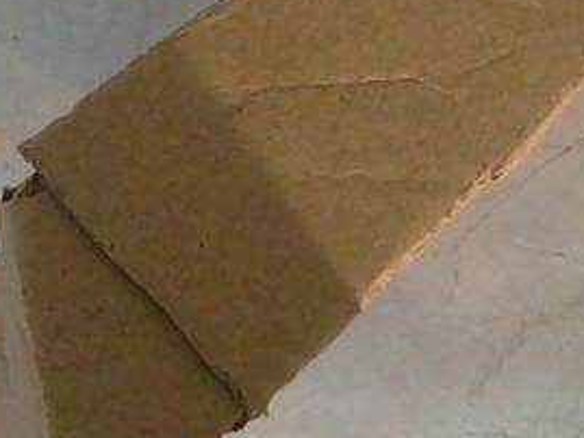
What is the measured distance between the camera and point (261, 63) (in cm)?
10.9

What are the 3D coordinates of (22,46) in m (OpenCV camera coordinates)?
(-0.130, -0.083, 0.405)

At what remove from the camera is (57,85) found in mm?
407

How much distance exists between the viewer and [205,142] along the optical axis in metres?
0.10

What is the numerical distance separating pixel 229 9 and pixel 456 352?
0.23 meters

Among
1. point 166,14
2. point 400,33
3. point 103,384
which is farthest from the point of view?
point 166,14

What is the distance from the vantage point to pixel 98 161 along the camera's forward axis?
99mm

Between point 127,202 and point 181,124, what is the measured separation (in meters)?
0.01

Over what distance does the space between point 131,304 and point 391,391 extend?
28.9cm

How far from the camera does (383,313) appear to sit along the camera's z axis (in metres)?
0.34

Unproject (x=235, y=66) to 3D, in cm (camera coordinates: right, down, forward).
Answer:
(-0.7, -2.0, 10.8)

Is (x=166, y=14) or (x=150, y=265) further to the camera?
(x=166, y=14)

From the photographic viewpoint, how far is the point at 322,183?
0.11 metres

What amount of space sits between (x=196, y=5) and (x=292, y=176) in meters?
0.20

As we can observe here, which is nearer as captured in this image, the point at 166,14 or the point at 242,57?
the point at 242,57

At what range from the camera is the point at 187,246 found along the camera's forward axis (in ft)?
0.33

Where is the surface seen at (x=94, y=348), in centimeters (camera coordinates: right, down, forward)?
(-2.2, 1.4, 9.6)

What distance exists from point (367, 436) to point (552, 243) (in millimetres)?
196

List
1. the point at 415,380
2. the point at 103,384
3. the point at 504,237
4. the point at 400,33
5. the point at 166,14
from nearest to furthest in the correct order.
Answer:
the point at 103,384 < the point at 400,33 < the point at 504,237 < the point at 166,14 < the point at 415,380

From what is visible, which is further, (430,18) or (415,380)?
(415,380)

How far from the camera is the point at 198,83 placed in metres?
0.11

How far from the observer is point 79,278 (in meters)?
0.10
